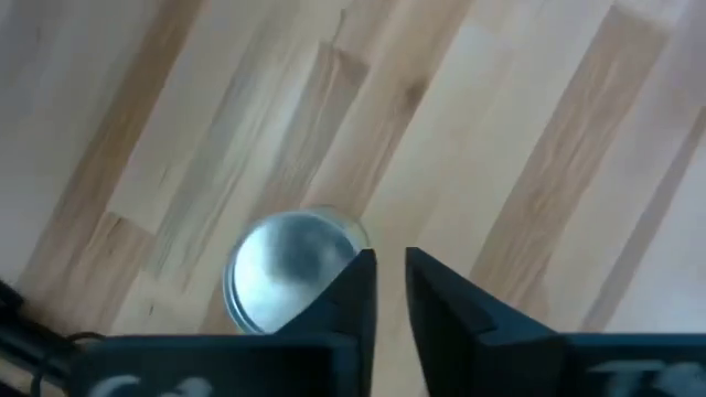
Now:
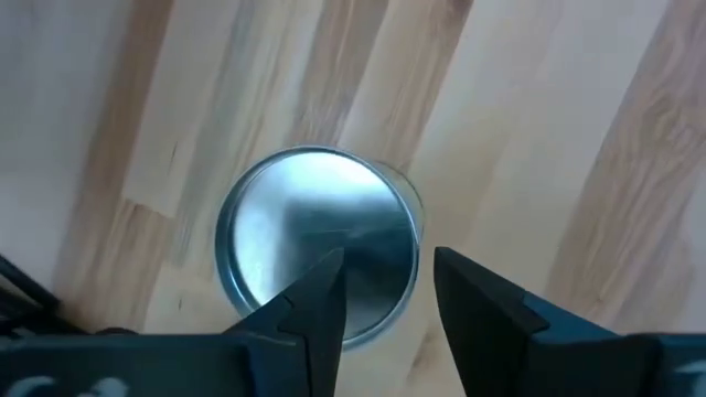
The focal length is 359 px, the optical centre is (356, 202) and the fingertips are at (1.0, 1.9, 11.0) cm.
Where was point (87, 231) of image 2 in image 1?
[65, 238]
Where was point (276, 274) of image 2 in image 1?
[266, 294]
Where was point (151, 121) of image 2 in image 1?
[145, 147]
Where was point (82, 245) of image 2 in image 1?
[57, 250]
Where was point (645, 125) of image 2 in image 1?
[528, 203]
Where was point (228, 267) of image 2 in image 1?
[230, 286]
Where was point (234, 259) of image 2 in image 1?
[233, 281]
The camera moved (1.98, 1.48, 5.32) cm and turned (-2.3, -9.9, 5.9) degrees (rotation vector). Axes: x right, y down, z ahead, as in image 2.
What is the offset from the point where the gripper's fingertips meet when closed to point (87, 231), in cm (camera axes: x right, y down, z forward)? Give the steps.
Same point in image 1: (65, 238)
Lens distortion: small
Without the rotation = (65, 238) rotated by (2.3, 9.9, -5.9) degrees = (161, 244)
Parallax in x = 161 - 87 = 74 px
Pixels from centre = 161 - 356 = -195 px
Depth = (focal length * move right - pixels from centre * move ahead) / parallax = (359 * 1.98 - (-195) * 5.32) / 74 = (710.82 - (-1037.4)) / 74 = 1748.22 / 74 = 23.6 cm
Right of the camera: about -17.9 cm
Down from the camera: about 1.9 cm
Offset = (right, down, depth) - fingertips = (-17.9, 1.9, 23.6) - (1.0, 1.9, 11.0) = (-18.9, 0.0, 12.6) cm
If I closed now, would that point be between the fingertips? no
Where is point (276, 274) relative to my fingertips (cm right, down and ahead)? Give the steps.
Same point in image 1: (266, 294)
Lens distortion: small
Without the rotation = (266, 294) rotated by (2.3, 9.9, -5.9) degrees = (339, 282)
Parallax in x = 339 - 276 = 63 px
Pixels from centre = 339 - 356 = -17 px
Depth = (focal length * move right - pixels from centre * move ahead) / parallax = (359 * 1.98 - (-17) * 5.32) / 63 = (710.82 - (-90.44)) / 63 = 801.26 / 63 = 12.7 cm
Right of the camera = (x - centre x) * depth / focal length = (276 - 356) * 12.7 / 359 = -2.8 cm
Down from the camera = (y - centre y) * depth / focal length = (274 - 202) * 12.7 / 359 = 2.5 cm
Offset = (right, down, depth) - fingertips = (-2.8, 2.5, 12.7) - (1.0, 1.9, 11.0) = (-3.8, 0.6, 1.7) cm
If I closed now, would that point be between the fingertips? maybe
